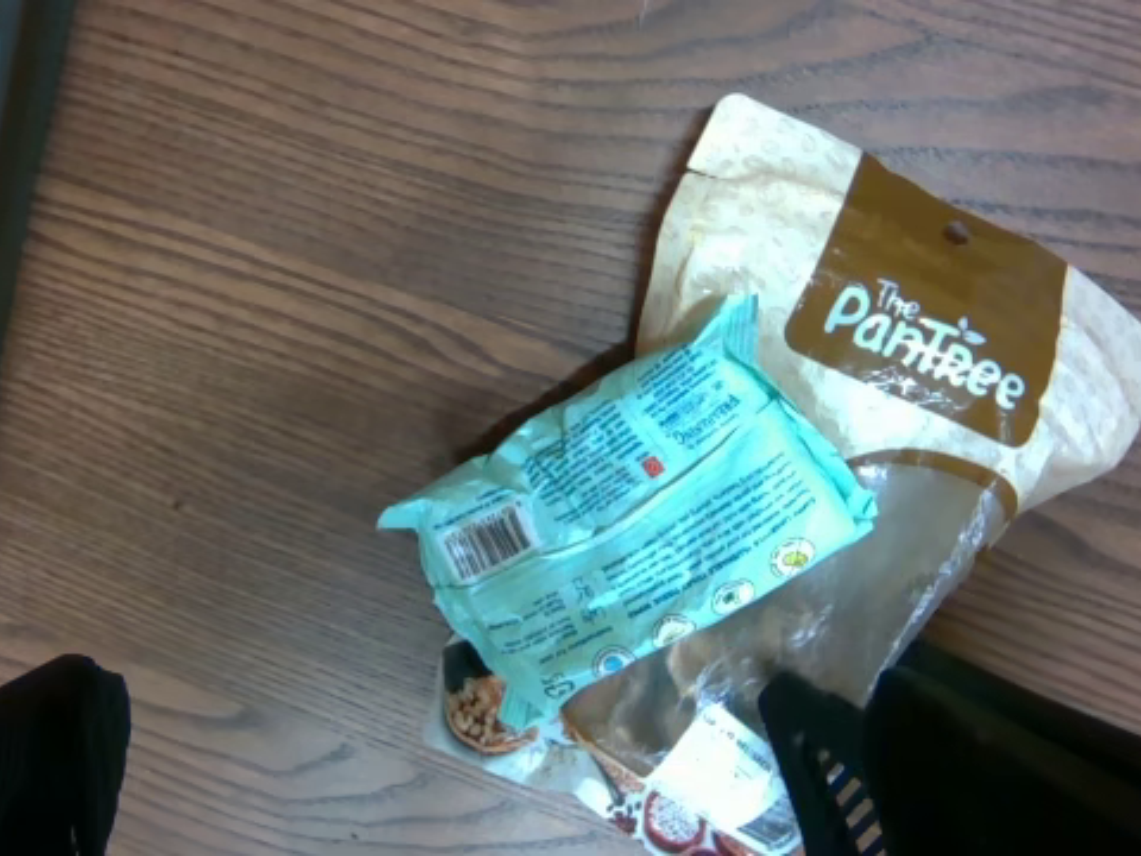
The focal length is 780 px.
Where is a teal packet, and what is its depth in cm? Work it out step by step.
Position in the image: (664, 495)
Edges: (454, 626), (800, 413)
Apparent span = sqrt((800 - 454)^2 + (626 - 413)^2) = 406 px
Physical span ≈ 11.4 cm
Depth = focal length * physical span / apparent span = 780 * 11.4 / 406 = 21.9 cm
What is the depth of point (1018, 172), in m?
0.232
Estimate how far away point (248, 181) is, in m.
0.258
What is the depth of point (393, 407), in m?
0.263
